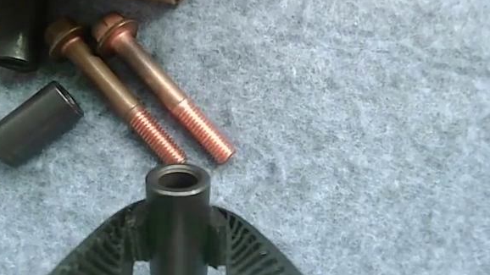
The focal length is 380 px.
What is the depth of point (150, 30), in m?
0.164
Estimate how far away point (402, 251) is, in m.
0.153
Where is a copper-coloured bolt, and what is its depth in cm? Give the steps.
Position in the image: (114, 33)
Opposite edges: (101, 21), (233, 153)
Apparent span = √((233 − 101)² + (153 − 21)²) = 187 px
Actual span ≈ 7.3 cm
Depth = focal length × actual span ÷ apparent span = 380 × 7.3 ÷ 187 = 14.8 cm
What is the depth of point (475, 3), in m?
0.166
